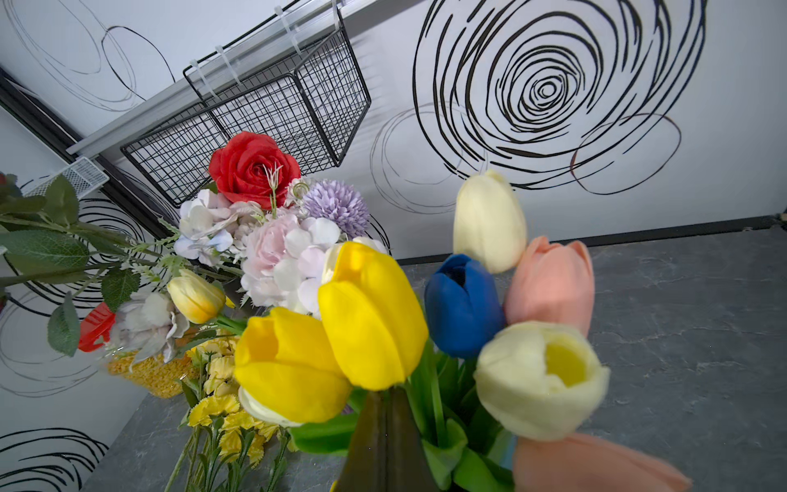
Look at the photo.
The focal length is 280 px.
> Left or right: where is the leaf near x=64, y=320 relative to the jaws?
I'm going with left.
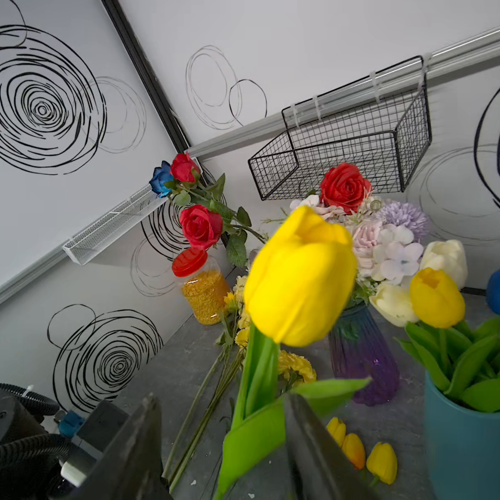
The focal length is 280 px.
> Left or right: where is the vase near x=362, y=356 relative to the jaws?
I'm going with right.
